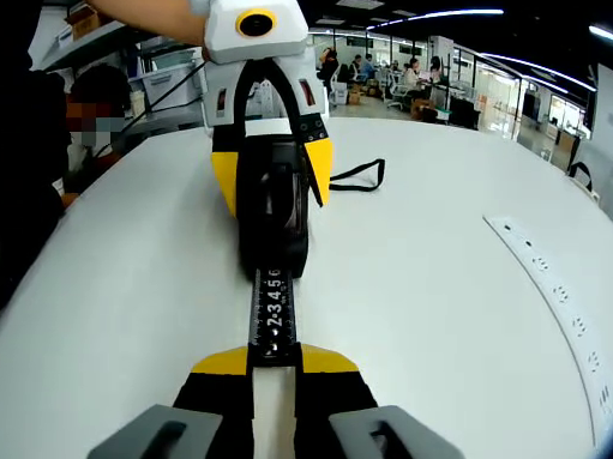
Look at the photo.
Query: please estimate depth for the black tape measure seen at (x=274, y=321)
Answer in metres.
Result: About 0.131 metres from the camera.
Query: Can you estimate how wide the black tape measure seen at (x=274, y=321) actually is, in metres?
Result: Maybe 0.024 metres.
